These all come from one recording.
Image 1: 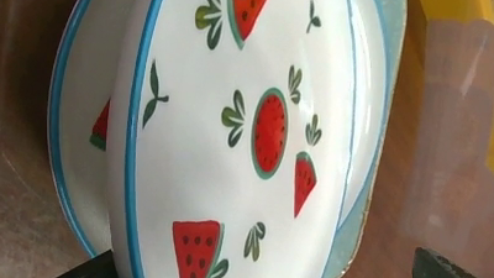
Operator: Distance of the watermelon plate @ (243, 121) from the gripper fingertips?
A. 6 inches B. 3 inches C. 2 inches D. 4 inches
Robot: C
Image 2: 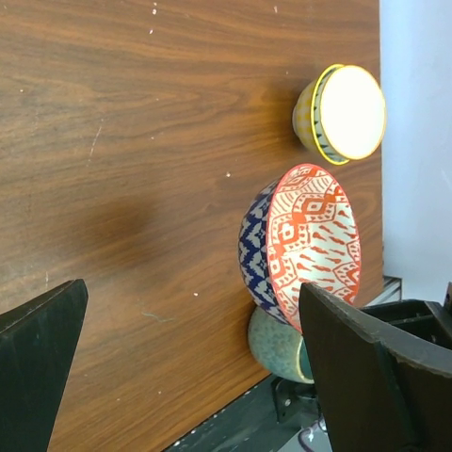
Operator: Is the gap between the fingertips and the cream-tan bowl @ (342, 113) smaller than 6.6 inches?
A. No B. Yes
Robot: A
